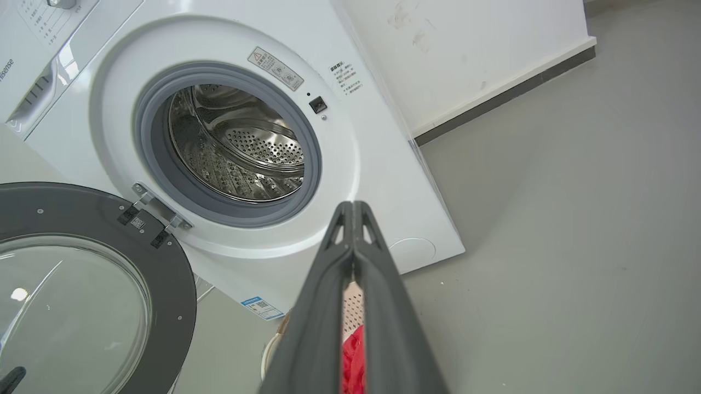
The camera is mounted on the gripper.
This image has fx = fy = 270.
- Range to the surface at (x=480, y=320)? [cm] Just the number.
= 53.6
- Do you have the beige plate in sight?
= no
- Which of the surface at (x=625, y=248) and the surface at (x=610, y=60) is at the greater distance from the camera?
= surface at (x=610, y=60)
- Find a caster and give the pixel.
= not in this picture
- What's the distance from my viewpoint to the door? [cm] Just the number.
= 42.7
